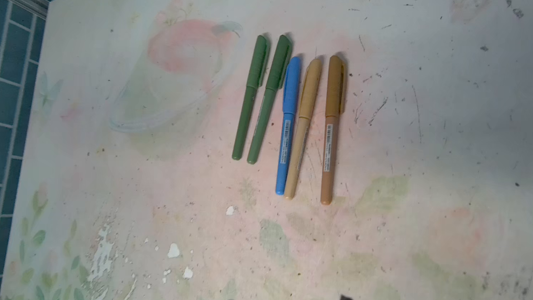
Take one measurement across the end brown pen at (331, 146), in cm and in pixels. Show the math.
Real size ≈ 13.7 cm
Opposite edges: (328, 204), (338, 56)
Size in pixels = √((338 − 328)² + (204 − 56)²) = 148 px
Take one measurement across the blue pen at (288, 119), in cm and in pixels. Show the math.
Real size ≈ 14.0 cm
Opposite edges: (281, 195), (294, 57)
Size in pixels = √((294 − 281)² + (195 − 57)²) = 139 px
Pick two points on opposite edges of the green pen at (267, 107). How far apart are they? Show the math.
Real size ≈ 13.8 cm
Opposite edges: (251, 163), (287, 38)
Size in pixels = √((287 − 251)² + (163 − 38)²) = 130 px
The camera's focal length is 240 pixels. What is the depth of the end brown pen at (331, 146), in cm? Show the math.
Distance = focal length × real size / size in pixels = 240 × 13.7 / 148 = 22.2 cm
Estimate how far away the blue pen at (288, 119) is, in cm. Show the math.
Distance = focal length × real size / size in pixels = 240 × 14.0 / 139 = 24.2 cm
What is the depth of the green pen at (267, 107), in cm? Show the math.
Distance = focal length × real size / size in pixels = 240 × 13.8 / 130 = 25.5 cm
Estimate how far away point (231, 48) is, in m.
0.314
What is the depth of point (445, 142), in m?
0.204
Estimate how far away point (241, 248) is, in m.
0.273
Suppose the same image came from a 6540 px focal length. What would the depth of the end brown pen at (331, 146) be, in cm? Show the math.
Distance = focal length × real size / size in pixels = 6540 × 13.7 / 148 = 605.4 cm
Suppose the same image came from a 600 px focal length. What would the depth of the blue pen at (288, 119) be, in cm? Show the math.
Distance = focal length × real size / size in pixels = 600 × 14.0 / 139 = 60.4 cm
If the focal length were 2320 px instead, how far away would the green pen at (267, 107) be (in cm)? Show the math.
Distance = focal length × real size / size in pixels = 2320 × 13.8 / 130 = 246.3 cm
